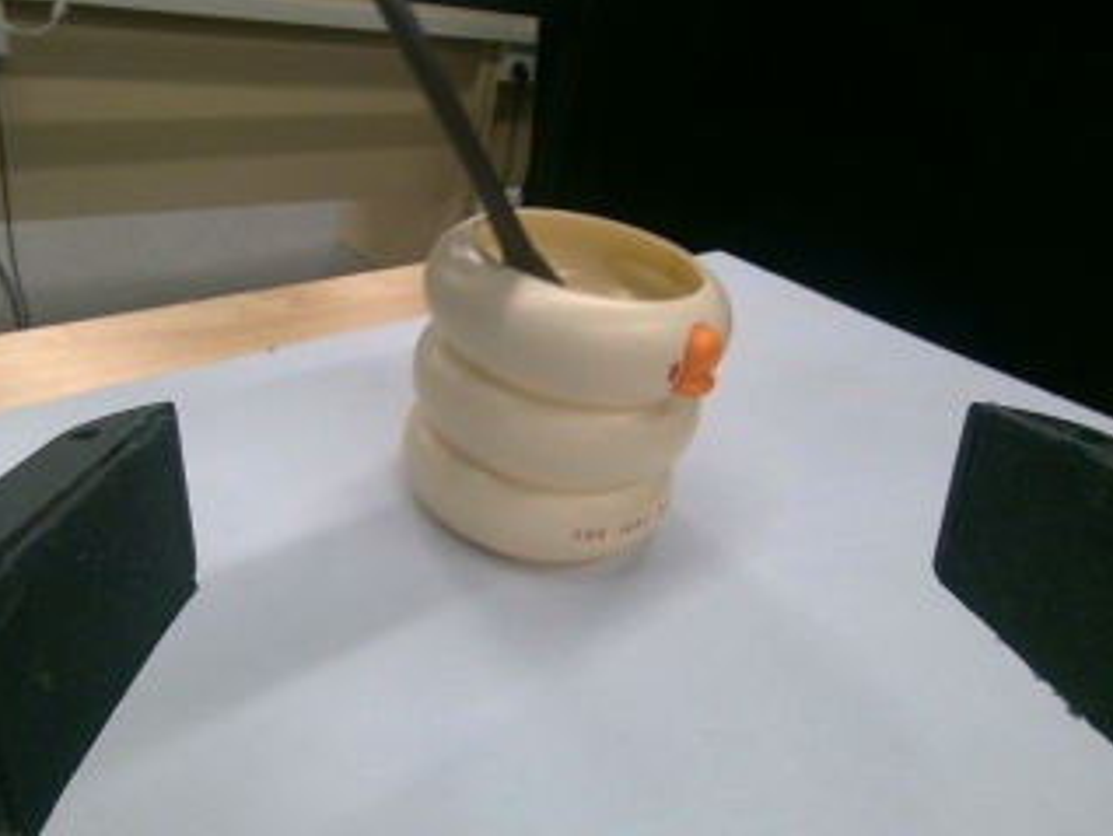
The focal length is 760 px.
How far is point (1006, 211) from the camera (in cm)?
101.9
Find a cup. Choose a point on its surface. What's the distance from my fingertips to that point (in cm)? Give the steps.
Where the fingertips would meet: pixel (550, 430), depth ≈ 11.2 cm
Cup: pixel (561, 372), depth ≈ 22.2 cm
Ahead = object depth - fingertip depth = 22.2 - 11.2 = 11.0 cm
Right of the fingertips ≈ 1.3 cm
Down from the fingertips ≈ -1.5 cm
Straight-line distance = √(ahead² + right² + down²) = √(11.0² + 1.3² + (-1.5)²) = 11.2 cm
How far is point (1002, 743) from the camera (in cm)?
23.3
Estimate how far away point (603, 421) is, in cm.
23.3
